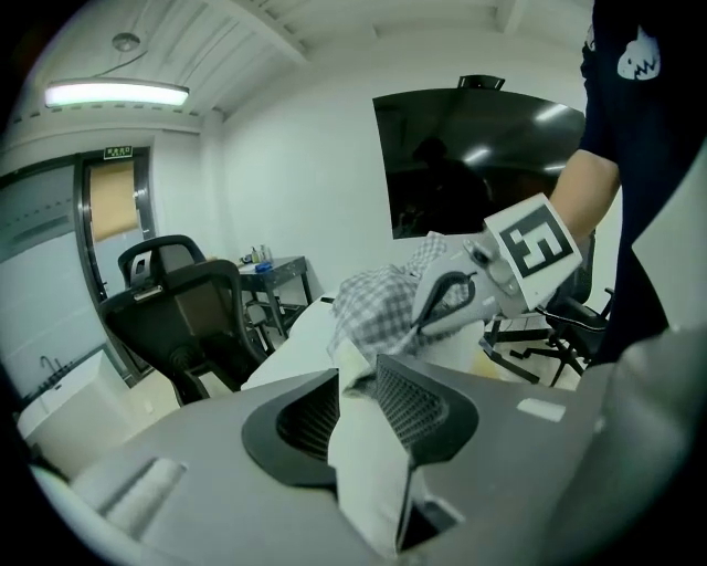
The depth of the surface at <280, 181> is 1.347 m.
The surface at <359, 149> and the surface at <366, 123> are 0.222 m apart.
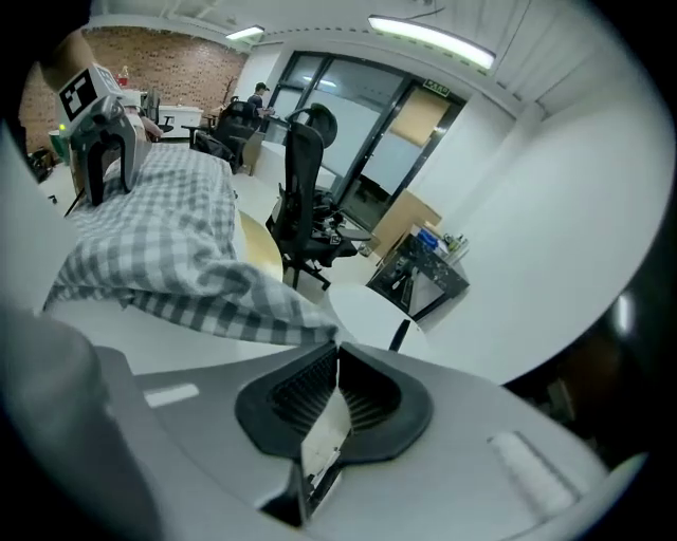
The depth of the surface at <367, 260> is 2.150 m.
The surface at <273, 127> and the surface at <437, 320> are 4.370 m apart.
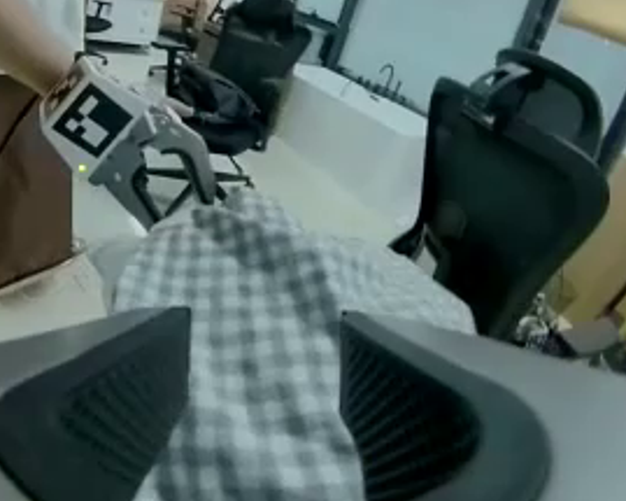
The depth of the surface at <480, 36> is 2.214 m.
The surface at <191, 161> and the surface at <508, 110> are 0.543 m apart.
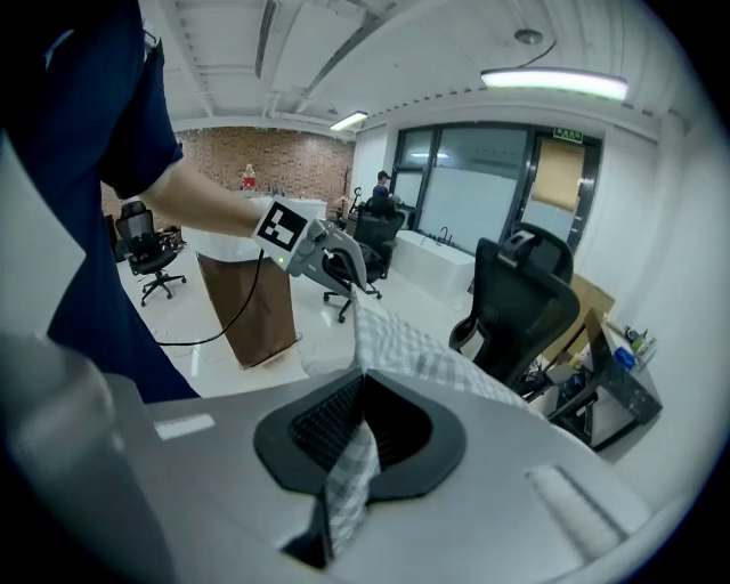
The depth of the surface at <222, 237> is 0.502 m.
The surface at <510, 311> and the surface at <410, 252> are 2.052 m apart.
